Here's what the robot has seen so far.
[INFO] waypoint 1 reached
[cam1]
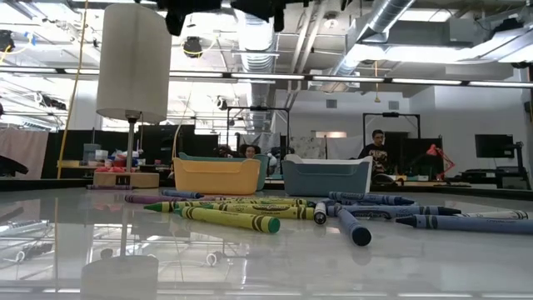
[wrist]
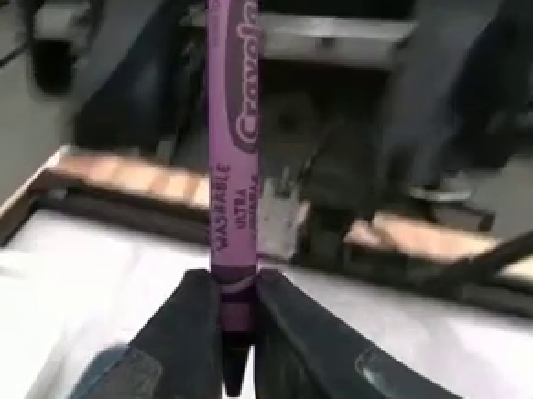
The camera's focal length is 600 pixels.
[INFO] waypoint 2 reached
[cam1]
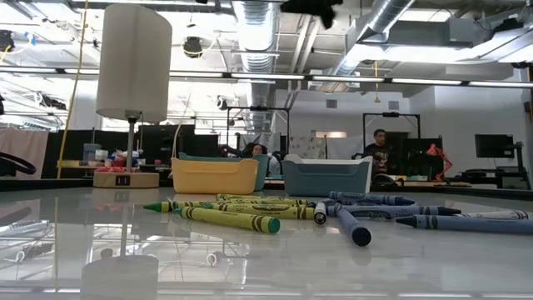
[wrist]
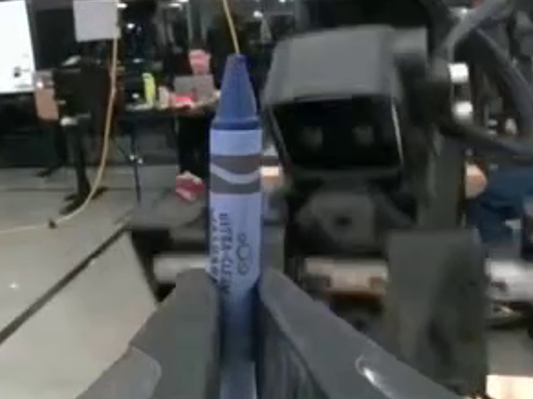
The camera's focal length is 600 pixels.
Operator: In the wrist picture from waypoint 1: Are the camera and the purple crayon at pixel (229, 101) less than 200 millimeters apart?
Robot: yes
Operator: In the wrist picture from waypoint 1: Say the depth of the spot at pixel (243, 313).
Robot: About 99 millimeters.
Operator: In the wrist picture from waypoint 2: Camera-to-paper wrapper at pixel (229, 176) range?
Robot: Its depth is about 92 millimeters.
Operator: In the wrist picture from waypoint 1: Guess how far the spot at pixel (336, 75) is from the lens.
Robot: Close to 193 millimeters.
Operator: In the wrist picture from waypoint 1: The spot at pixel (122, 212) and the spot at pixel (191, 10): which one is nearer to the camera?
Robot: The closer one is the spot at pixel (191, 10).
